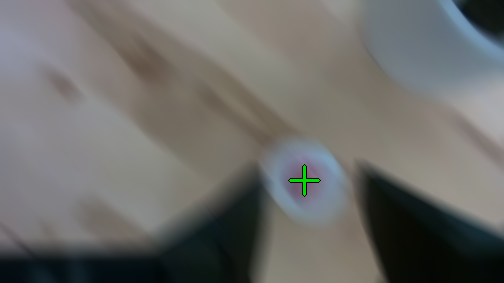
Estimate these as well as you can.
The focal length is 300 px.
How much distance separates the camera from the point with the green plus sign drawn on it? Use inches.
5 in
